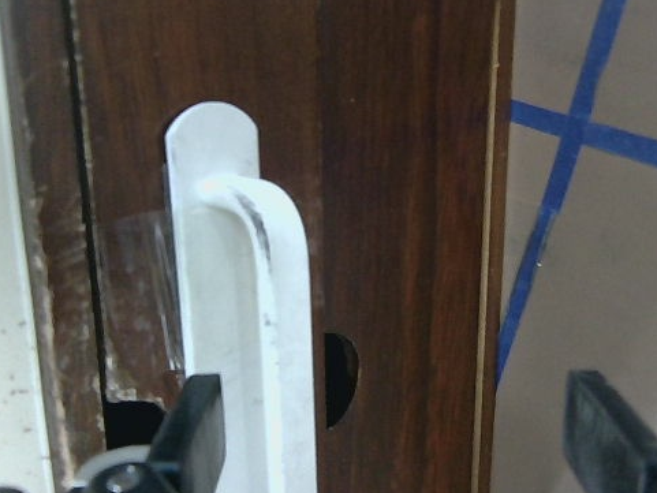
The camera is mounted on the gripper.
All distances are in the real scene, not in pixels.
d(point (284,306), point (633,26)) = 175 millimetres.
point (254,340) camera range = 194 millimetres.
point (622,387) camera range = 267 millimetres.
